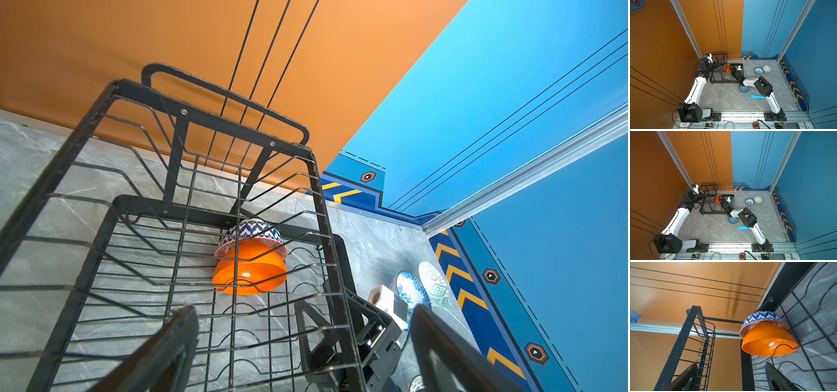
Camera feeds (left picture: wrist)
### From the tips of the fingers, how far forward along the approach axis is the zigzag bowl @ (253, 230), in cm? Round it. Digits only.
21

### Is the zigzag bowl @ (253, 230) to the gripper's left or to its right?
left

